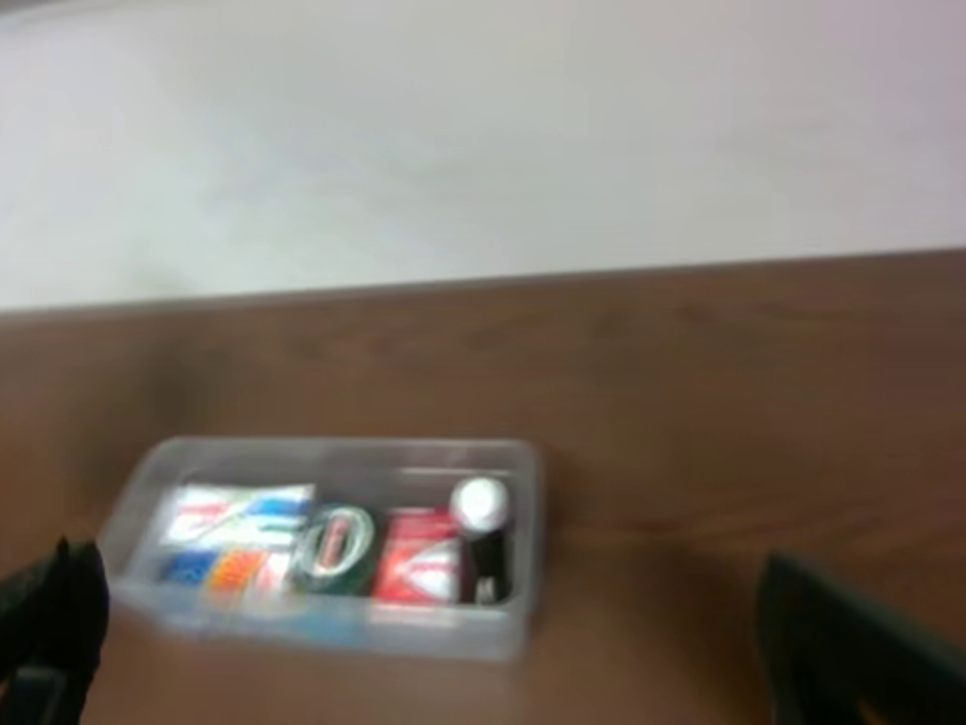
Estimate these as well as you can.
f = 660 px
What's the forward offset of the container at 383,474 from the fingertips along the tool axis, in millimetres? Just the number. 360
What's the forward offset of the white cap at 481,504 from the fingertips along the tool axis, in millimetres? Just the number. 274
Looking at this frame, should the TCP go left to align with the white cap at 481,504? no
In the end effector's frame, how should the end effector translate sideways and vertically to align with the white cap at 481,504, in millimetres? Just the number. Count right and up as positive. (32, -189)
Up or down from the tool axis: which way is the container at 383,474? down
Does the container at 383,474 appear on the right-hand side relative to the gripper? no
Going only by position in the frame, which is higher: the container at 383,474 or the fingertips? the container at 383,474
